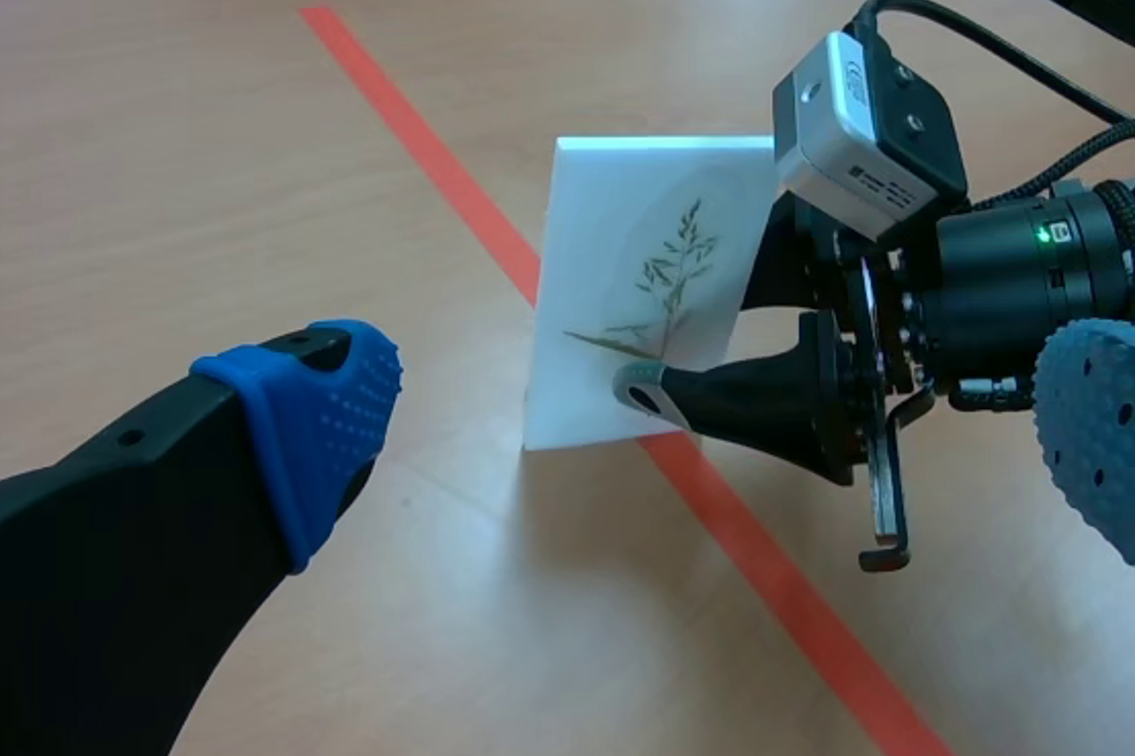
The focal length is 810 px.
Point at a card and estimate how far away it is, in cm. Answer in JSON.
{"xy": [654, 216], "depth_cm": 25.0}
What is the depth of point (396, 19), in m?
0.53
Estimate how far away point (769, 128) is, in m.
0.51
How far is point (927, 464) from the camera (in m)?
0.35
